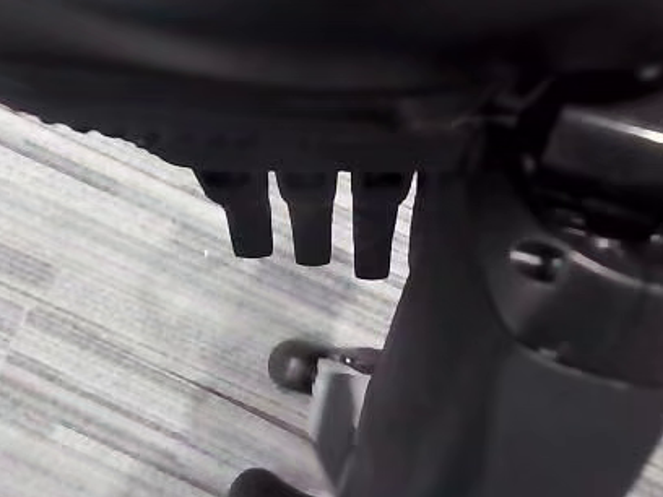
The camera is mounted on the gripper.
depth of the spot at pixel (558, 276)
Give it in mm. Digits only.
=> 61
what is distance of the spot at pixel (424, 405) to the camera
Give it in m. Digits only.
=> 0.124
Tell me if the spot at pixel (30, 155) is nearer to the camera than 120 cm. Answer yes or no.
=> yes
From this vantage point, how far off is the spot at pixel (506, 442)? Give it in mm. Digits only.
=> 110
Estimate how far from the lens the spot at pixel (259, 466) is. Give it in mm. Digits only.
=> 581
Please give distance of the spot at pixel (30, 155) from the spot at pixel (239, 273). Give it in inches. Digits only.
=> 11.0
